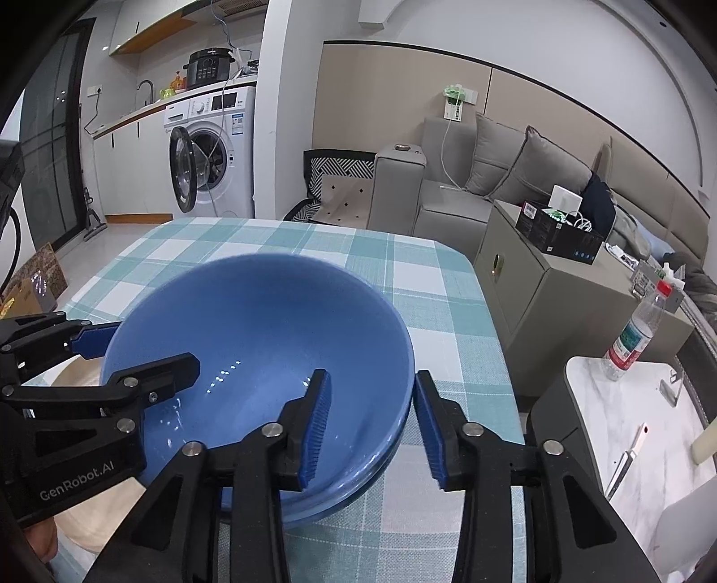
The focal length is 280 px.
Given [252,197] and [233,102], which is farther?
[252,197]

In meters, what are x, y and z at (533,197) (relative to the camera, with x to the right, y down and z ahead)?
(0.751, -0.524, 1.035)

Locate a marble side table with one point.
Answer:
[626,403]

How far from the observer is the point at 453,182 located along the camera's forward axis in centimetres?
137.4

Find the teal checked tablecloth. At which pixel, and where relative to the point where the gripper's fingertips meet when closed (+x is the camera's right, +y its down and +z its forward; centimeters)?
(452,314), offset (10.4, -3.2, 21.7)

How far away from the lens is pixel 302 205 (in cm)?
161.5

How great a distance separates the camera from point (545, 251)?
452mm

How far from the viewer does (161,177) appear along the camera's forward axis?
4.123 feet

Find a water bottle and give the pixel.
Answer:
(636, 332)

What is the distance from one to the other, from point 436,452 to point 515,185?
133.0 centimetres

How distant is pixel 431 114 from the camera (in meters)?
1.31

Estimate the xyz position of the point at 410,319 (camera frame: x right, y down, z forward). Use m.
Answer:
(0.047, 0.010, 0.330)

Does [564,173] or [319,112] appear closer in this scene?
[564,173]

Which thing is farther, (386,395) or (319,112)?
(319,112)

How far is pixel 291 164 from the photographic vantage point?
1.34m

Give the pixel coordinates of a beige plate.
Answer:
(76, 381)

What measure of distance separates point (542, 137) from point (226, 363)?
4.403ft

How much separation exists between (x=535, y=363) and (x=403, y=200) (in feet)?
2.38

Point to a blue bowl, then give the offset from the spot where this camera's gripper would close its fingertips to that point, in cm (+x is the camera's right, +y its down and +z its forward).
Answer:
(269, 323), offset (-7.6, -2.7, 6.2)

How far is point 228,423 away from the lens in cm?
16.1

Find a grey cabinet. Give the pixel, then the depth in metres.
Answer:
(529, 288), 0.485 metres

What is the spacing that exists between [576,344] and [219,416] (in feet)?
2.18

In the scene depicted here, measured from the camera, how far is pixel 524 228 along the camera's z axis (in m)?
0.51
